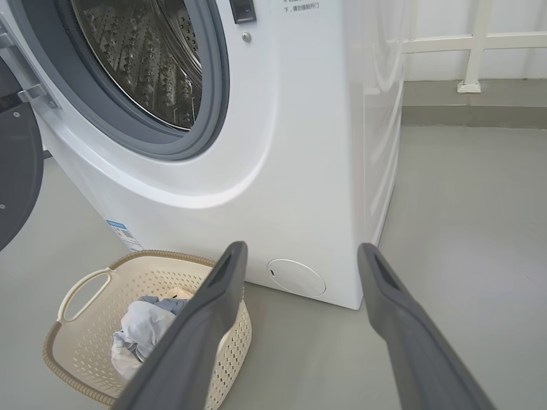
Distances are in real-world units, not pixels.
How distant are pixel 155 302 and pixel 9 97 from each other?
0.374m

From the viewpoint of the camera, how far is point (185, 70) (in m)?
0.548

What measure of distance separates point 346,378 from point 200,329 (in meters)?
0.405

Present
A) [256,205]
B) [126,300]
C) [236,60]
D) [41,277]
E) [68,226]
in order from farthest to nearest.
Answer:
[68,226]
[41,277]
[126,300]
[256,205]
[236,60]

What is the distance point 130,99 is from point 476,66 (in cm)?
90.7

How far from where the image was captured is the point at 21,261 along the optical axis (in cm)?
81.4

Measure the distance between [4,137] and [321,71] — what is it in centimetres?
47.7

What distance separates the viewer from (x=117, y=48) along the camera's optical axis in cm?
47.0

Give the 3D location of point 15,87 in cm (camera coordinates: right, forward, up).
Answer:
(-37.9, 41.4, 17.3)

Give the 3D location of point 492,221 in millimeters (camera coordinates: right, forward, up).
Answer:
(443, 522, -34)

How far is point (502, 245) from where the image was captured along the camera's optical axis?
1.564 ft

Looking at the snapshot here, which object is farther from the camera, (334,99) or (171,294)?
(171,294)

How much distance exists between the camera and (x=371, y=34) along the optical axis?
0.827ft

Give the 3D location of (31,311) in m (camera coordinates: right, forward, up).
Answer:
(-0.553, 0.650, -0.243)

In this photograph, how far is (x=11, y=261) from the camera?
0.828 metres

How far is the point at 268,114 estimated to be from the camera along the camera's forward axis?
0.275 m

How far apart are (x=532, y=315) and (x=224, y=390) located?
1.536 ft

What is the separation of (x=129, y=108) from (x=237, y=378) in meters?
0.456

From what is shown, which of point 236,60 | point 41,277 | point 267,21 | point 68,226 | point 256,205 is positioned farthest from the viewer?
point 68,226

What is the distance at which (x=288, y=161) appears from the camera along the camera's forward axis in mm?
293

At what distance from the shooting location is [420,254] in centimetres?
51.0

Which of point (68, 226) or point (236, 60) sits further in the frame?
point (68, 226)

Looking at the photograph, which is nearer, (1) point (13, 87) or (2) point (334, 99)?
(2) point (334, 99)
